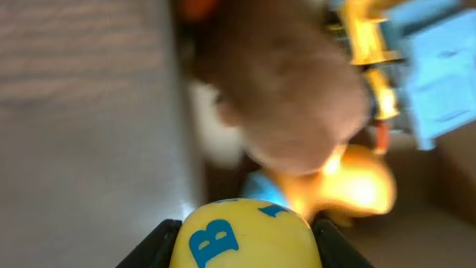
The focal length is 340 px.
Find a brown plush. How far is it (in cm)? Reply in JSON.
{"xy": [280, 72], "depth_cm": 16.5}
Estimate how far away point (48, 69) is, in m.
0.232
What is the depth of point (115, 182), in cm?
25.0
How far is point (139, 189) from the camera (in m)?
0.252
